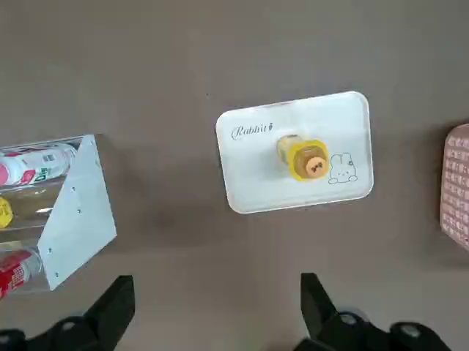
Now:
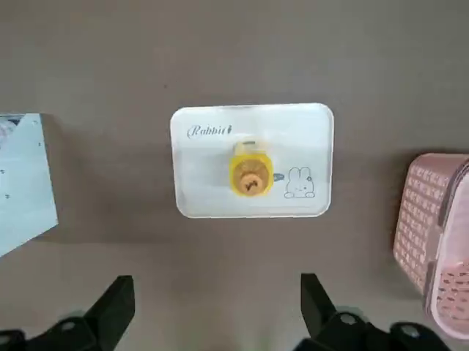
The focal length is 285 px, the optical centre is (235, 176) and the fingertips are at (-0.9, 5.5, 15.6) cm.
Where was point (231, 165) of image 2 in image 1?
[291, 152]
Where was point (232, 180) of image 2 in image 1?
[293, 167]
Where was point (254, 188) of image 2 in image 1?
[319, 170]
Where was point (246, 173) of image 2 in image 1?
[310, 157]
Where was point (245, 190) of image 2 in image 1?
[311, 172]
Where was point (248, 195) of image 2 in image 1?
[307, 180]
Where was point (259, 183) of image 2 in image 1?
[323, 164]
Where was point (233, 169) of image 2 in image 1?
[293, 156]
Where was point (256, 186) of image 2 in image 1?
[321, 168]
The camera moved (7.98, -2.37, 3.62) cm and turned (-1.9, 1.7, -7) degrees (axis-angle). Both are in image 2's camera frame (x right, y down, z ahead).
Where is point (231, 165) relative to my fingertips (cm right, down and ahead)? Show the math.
In image 1: (291, 152)
Lens distortion: small
Without the rotation = (291, 152) rotated by (1.9, -1.7, 7) degrees = (286, 149)
Disparity in x = 286 - 231 = 55 px
Pixels from centre = 286 - 235 = 51 px
Depth = (focal length * move right - pixels from centre * move ahead) / disparity = (285 * 7.98 - 51 * 3.62) / 55 = (2274.3 - 184.62) / 55 = 2089.68 / 55 = 38.0 cm
Right of the camera = (x - centre x) * depth / focal length = (231 - 235) * 38.0 / 285 = -0.5 cm
Down from the camera = (y - centre y) * depth / focal length = (165 - 176) * 38.0 / 285 = -1.5 cm
Offset = (right, down, depth) - fingertips = (-0.5, -1.5, 38.0) - (-0.9, 5.5, 15.6) = (0.4, -7.0, 22.4) cm
Between the fingers? no
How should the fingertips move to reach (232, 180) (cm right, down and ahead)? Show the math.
In image 1: (293, 167)
Lens distortion: small
Without the rotation = (293, 167) rotated by (1.9, -1.7, 7) degrees = (286, 164)
Disparity in x = 286 - 232 = 54 px
Pixels from centre = 286 - 235 = 51 px
Depth = (focal length * move right - pixels from centre * move ahead) / disparity = (285 * 7.98 - 51 * 3.62) / 54 = (2274.3 - 184.62) / 54 = 2089.68 / 54 = 38.7 cm
Right of the camera = (x - centre x) * depth / focal length = (232 - 235) * 38.7 / 285 = -0.4 cm
Down from the camera = (y - centre y) * depth / focal length = (180 - 176) * 38.7 / 285 = 0.5 cm
Offset = (right, down, depth) - fingertips = (-0.4, 0.5, 38.7) - (-0.9, 5.5, 15.6) = (0.5, -5.0, 23.1) cm
Between the fingers? no
